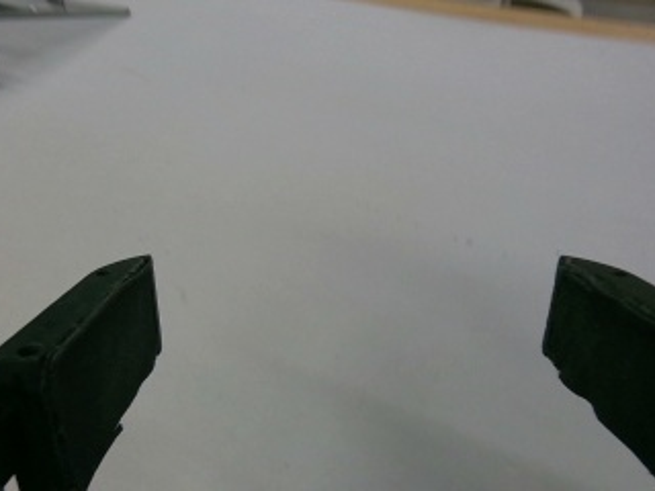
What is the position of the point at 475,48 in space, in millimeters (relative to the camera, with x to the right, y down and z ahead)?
(105, -140, 318)

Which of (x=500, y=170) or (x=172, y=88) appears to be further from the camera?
(x=172, y=88)

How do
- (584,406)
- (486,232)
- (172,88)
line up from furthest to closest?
(172,88) → (486,232) → (584,406)

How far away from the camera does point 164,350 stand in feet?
0.509

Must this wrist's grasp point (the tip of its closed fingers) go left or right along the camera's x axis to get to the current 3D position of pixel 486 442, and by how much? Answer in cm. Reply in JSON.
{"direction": "right", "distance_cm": 4.3}

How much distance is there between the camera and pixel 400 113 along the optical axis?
0.258 m

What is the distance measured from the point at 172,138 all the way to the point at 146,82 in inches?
2.89

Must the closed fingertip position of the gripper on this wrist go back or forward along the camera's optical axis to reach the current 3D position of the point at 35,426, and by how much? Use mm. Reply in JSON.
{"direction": "back", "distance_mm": 55}

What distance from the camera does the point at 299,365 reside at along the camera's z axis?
152 mm

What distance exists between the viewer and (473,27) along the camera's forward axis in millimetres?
343

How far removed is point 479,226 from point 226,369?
0.122 meters

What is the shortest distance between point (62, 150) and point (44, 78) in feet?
0.319

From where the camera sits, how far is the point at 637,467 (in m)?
0.131

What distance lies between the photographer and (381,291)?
6.82 inches

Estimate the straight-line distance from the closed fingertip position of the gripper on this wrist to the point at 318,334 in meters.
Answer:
0.055

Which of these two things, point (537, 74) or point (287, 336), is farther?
point (537, 74)

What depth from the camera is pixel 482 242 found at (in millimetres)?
191

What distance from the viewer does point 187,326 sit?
0.162 meters

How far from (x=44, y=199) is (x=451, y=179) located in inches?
7.79

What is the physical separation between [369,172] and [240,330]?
4.12 inches

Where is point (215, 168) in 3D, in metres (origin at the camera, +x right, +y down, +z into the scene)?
(-0.057, -0.039, 0.224)

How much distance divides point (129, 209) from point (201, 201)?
3.3cm

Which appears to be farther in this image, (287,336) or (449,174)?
(449,174)

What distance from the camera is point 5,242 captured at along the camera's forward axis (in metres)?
0.190

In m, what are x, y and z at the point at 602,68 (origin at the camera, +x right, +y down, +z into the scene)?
(0.179, -0.116, 0.295)

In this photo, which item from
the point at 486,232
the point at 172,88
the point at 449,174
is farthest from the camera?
the point at 172,88

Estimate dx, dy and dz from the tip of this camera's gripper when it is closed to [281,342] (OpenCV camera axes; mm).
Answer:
(-21, 28, 45)
